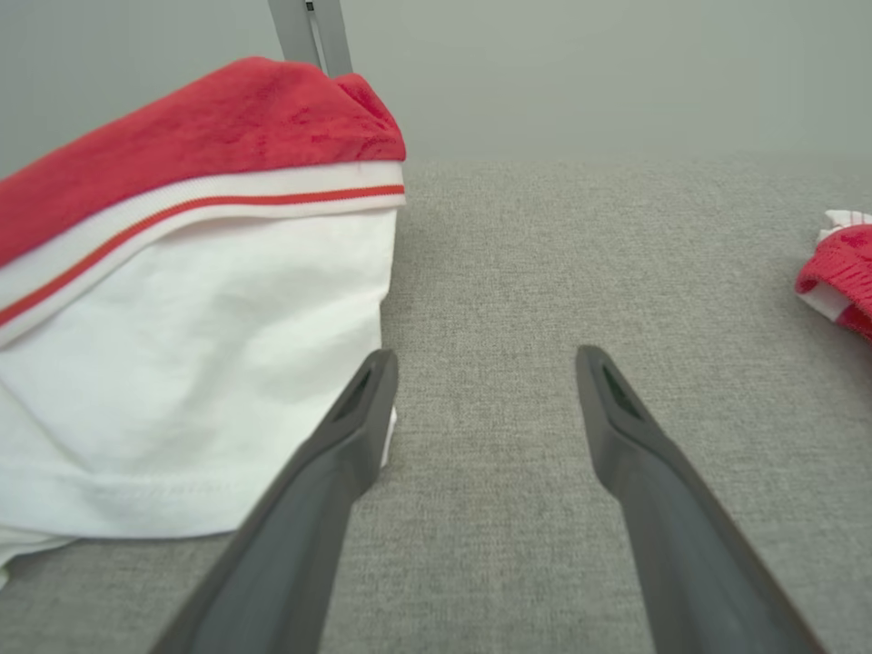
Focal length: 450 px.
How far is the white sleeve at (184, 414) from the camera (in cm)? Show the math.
Real span ≈ 9.0 cm
Edge pixels: (171, 234), (193, 535)
Span in pixels = √((193 − 171)² + (535 − 234)²) = 302 px
Distance = focal length × real span / span in pixels = 450 × 9.0 / 302 = 13.4 cm
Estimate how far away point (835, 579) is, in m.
0.118
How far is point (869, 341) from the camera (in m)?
0.174
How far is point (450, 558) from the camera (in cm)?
12.3
